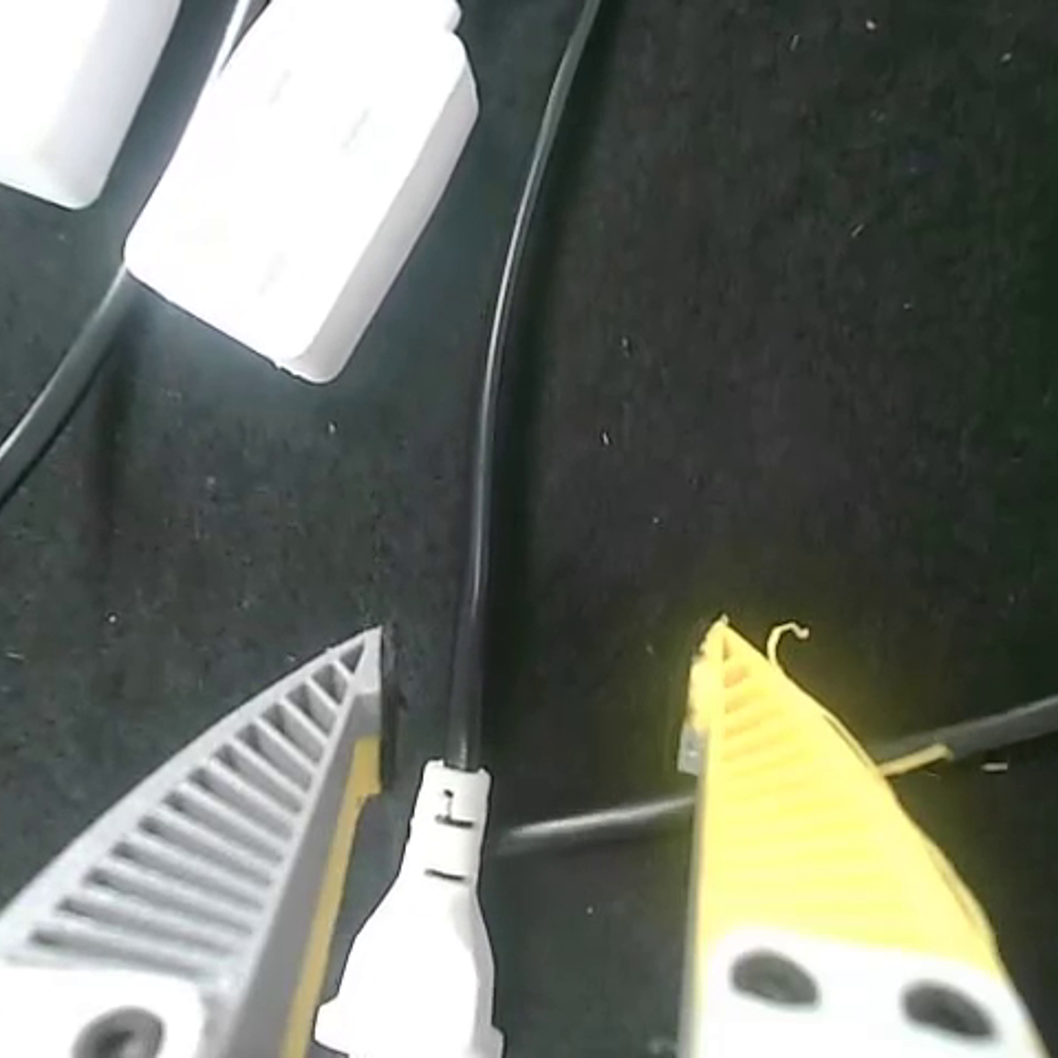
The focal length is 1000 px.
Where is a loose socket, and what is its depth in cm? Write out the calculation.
Position in the image: (305, 190)
Endpoints: (205, 91), (429, 220)
Size in the image = sqrt((429 - 205)^2 + (220 - 91)^2) = 258 px
Real size ≈ 3.3 cm
Distance = focal length * real size / size in the image = 1000 * 3.3 / 258 = 12.8 cm
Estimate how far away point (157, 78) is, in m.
0.155
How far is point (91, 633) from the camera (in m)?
0.150
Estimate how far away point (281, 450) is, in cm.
15.0
